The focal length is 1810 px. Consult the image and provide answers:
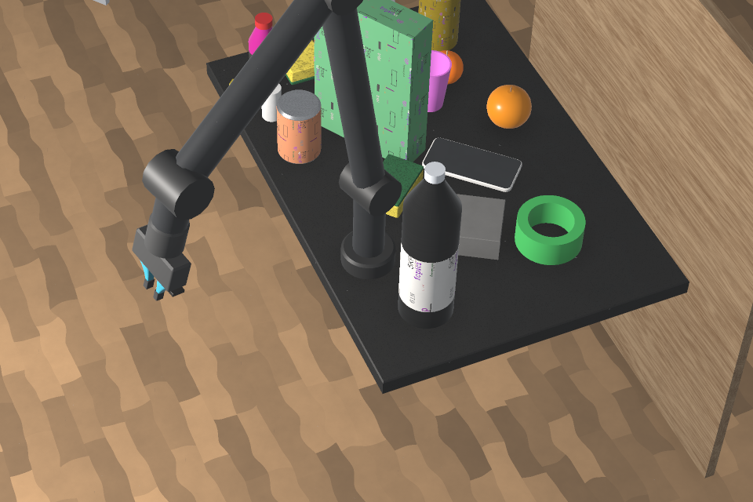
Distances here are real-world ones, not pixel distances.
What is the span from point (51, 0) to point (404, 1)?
0.834 metres

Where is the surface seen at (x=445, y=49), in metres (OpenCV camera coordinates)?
(0.125, -0.362, 3.265)

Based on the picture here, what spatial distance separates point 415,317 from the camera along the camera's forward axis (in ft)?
9.268

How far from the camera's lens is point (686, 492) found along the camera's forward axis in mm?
3382

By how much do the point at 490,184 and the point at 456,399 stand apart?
62.0 cm

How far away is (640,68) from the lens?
3.165 meters

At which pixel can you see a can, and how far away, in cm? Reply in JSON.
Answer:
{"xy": [299, 126], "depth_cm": 300.5}

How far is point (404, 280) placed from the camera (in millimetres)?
2786

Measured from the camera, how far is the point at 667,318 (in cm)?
335.8

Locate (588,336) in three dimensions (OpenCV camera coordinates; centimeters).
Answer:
(42.5, 17.2, 362.9)

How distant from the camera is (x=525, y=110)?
310.5 centimetres

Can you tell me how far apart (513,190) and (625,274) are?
25.3cm

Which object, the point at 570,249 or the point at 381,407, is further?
the point at 381,407

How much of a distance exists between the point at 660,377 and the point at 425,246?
0.927 m

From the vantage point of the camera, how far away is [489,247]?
2920mm

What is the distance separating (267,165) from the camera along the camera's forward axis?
3072 mm

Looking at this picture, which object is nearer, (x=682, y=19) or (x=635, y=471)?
(x=682, y=19)

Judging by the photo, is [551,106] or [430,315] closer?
[430,315]
